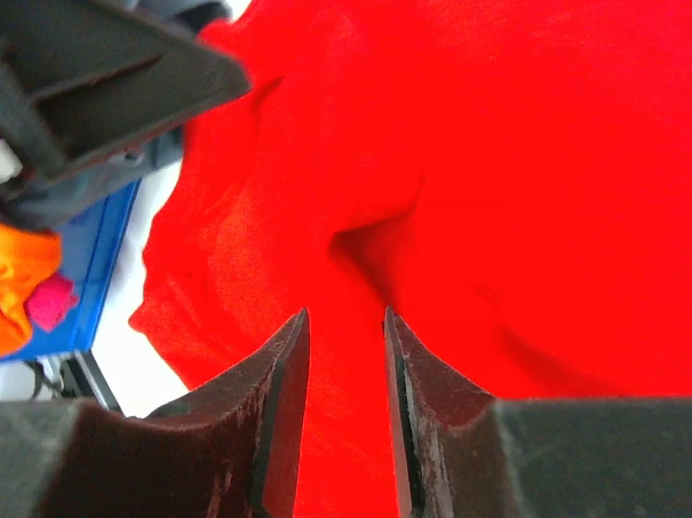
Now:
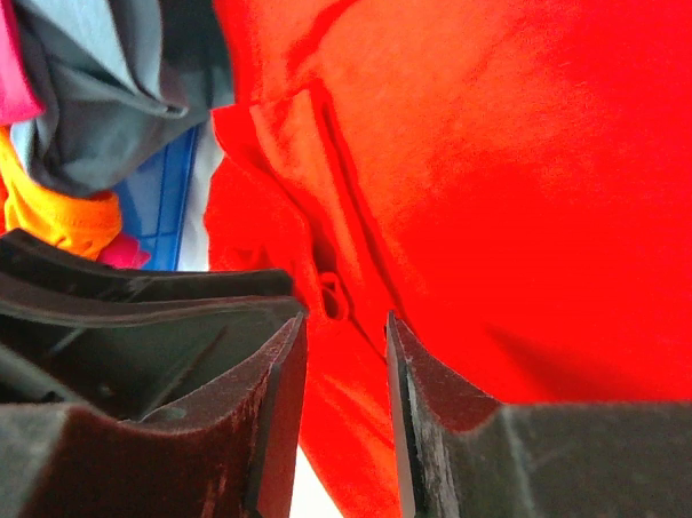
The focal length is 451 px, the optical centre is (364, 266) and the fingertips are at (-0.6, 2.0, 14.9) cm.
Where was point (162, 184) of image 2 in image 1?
[98, 234]
